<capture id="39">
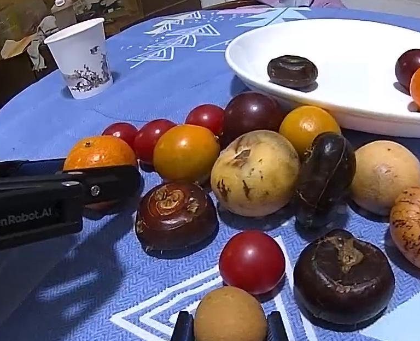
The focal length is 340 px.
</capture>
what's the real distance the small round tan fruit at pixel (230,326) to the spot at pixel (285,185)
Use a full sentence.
The distance separating the small round tan fruit at pixel (230,326) and the spot at pixel (285,185) is roughly 0.072 m.
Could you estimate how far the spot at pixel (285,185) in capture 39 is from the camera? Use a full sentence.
The range from the camera to the spot at pixel (285,185) in capture 39 is 0.153 m.
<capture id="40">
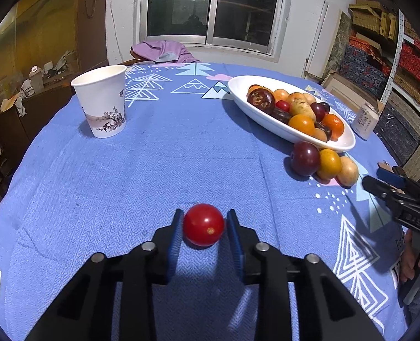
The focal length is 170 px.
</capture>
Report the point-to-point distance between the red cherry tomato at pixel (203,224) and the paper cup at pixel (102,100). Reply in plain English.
Straight-line distance, the red cherry tomato at pixel (203,224) to the paper cup at pixel (102,100): 0.170 m.
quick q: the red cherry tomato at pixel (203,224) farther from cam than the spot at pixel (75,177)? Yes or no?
no
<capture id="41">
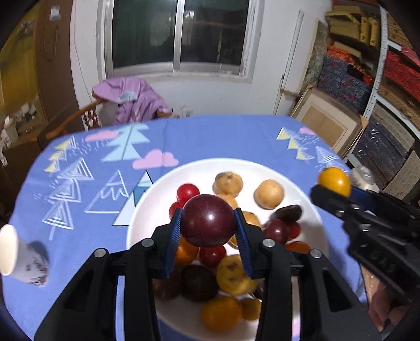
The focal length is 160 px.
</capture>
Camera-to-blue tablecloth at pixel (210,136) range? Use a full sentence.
The picture puts the blue tablecloth at pixel (210,136) at a depth of 0.358 m.
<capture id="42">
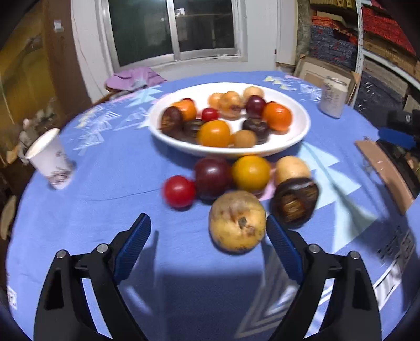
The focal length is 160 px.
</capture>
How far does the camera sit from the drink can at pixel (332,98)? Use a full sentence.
The camera is separated from the drink can at pixel (332,98) by 0.246 m.
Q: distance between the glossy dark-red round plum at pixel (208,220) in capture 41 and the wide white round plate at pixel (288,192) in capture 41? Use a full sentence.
The distance separating the glossy dark-red round plum at pixel (208,220) in capture 41 and the wide white round plate at pixel (288,192) in capture 41 is roughly 0.188 m.
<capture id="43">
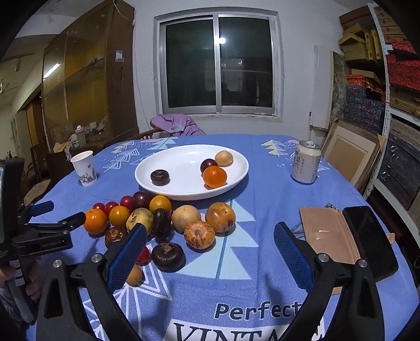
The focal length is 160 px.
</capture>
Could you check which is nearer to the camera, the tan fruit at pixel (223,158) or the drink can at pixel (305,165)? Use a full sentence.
In the comparison between the tan fruit at pixel (223,158) and the drink can at pixel (305,165), the closer to the camera is the drink can.
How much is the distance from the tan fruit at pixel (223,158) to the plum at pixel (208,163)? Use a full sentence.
A straight line from the tan fruit at pixel (223,158) to the plum at pixel (208,163) would be 0.066 m long.
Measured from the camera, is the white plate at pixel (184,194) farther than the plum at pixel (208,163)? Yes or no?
no
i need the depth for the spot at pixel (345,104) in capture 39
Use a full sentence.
The depth of the spot at pixel (345,104) in capture 39 is 0.184 m.
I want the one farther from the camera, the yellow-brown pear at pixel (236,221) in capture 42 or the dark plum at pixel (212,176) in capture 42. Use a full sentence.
Comparing how far the yellow-brown pear at pixel (236,221) in capture 42 and the dark plum at pixel (212,176) in capture 42 are from the camera, the farther is the dark plum.
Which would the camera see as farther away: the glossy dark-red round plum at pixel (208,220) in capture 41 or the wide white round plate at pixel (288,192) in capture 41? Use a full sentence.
Of the glossy dark-red round plum at pixel (208,220) in capture 41 and the wide white round plate at pixel (288,192) in capture 41, the camera is farther from the wide white round plate.
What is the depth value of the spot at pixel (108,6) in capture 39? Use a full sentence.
In camera coordinates, the spot at pixel (108,6) in capture 39 has a depth of 1.454 m.
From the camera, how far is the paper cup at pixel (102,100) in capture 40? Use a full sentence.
From where the picture was taken, the paper cup at pixel (102,100) in capture 40 is about 0.152 m away.
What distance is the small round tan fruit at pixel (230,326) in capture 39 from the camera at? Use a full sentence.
The small round tan fruit at pixel (230,326) in capture 39 sits 0.104 m from the camera.
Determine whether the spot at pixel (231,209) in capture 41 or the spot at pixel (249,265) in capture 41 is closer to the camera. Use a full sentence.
From the camera's viewpoint, the closer of the spot at pixel (231,209) in capture 41 and the spot at pixel (249,265) in capture 41 is the spot at pixel (249,265) in capture 41.
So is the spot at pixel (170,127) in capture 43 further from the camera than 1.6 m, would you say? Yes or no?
no
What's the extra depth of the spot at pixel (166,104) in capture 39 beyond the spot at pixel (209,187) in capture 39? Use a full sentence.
The spot at pixel (166,104) in capture 39 is farther from the camera than the spot at pixel (209,187) in capture 39 by 0.111 m.
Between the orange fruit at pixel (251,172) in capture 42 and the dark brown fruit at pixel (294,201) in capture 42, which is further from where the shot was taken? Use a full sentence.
Ranking the dark brown fruit at pixel (294,201) in capture 42 and the orange fruit at pixel (251,172) in capture 42 by depth, the farther comes out as the orange fruit.
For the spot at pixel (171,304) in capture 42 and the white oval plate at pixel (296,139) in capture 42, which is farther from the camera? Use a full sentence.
Between the spot at pixel (171,304) in capture 42 and the white oval plate at pixel (296,139) in capture 42, the one lying at greater depth is the white oval plate at pixel (296,139) in capture 42.
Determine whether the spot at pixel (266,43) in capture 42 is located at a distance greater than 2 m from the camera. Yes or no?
no
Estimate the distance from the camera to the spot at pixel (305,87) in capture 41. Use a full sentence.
The spot at pixel (305,87) in capture 41 appears at a camera distance of 1.099 m.
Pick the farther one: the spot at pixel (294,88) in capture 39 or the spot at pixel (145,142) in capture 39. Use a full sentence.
Depth comparison of the spot at pixel (294,88) in capture 39 and the spot at pixel (145,142) in capture 39: the farther is the spot at pixel (294,88) in capture 39.
